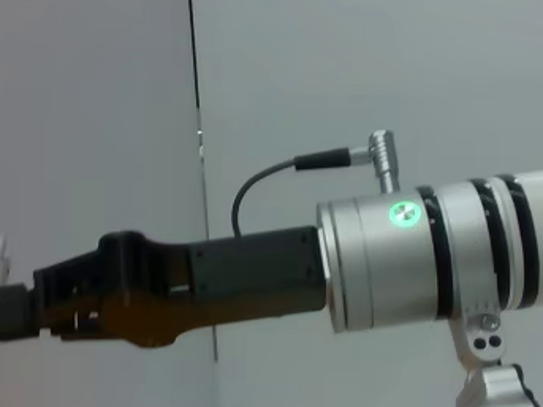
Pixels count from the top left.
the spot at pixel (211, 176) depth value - 944 millimetres
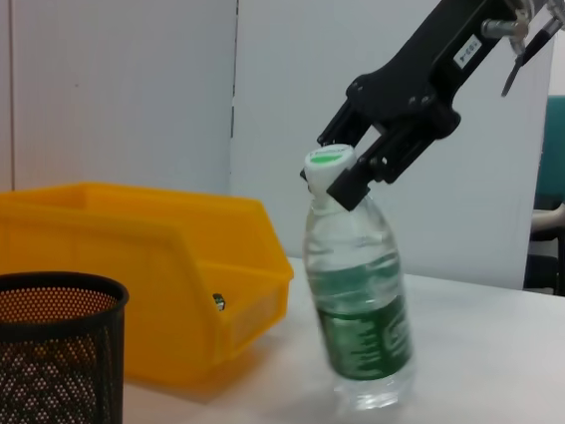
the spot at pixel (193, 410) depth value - 401 millimetres
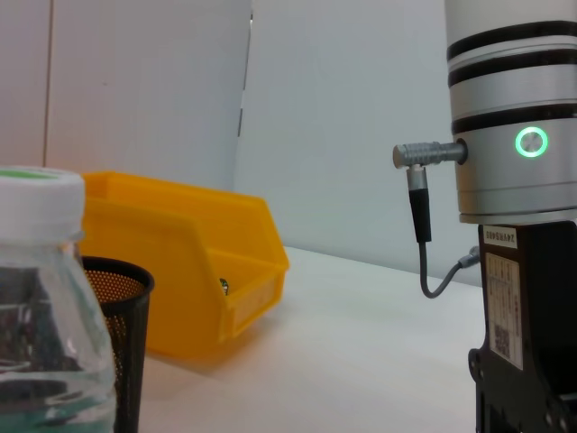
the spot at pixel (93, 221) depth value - 439 millimetres
